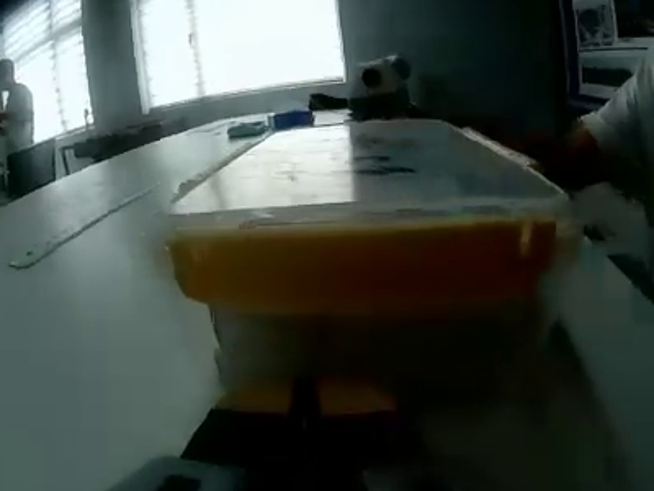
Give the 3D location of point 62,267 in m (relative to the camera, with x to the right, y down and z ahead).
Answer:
(-0.283, 0.031, 0.295)

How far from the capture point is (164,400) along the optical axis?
15.0cm

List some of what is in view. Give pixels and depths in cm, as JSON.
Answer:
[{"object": "shallow storage box", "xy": [363, 229], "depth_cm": 9.2}]

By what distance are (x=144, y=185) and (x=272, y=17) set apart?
7.427 feet

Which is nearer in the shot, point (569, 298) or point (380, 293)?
point (380, 293)

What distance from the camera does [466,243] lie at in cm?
9.6

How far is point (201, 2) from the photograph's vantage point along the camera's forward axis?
216.5cm

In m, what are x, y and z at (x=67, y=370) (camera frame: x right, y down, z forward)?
(-0.160, 0.083, 0.163)

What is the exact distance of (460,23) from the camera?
191.2cm

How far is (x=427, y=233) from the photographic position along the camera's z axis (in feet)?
0.300

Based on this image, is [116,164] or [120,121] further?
[120,121]

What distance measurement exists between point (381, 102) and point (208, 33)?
8.571 ft

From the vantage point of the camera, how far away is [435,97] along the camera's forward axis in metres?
2.201

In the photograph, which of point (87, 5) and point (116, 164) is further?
point (87, 5)

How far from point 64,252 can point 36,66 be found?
14.091 feet

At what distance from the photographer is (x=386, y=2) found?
1960 mm

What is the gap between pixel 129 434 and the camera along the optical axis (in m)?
0.128

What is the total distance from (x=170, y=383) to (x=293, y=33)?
2.626 metres
